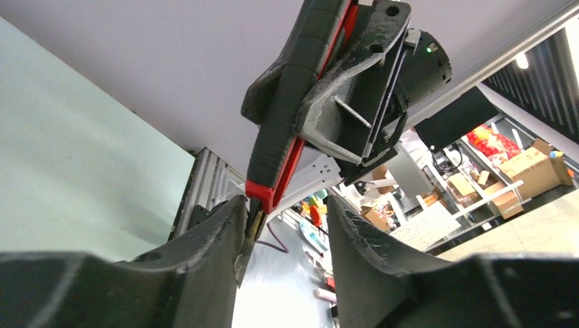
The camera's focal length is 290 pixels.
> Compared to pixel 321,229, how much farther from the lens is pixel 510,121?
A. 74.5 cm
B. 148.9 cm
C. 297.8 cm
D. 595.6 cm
C
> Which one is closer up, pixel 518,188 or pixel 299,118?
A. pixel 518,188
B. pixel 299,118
B
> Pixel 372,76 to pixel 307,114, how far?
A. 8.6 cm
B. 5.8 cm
A
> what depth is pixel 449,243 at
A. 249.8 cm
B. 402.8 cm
B
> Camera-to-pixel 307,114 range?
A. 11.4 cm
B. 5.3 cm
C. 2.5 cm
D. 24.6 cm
A
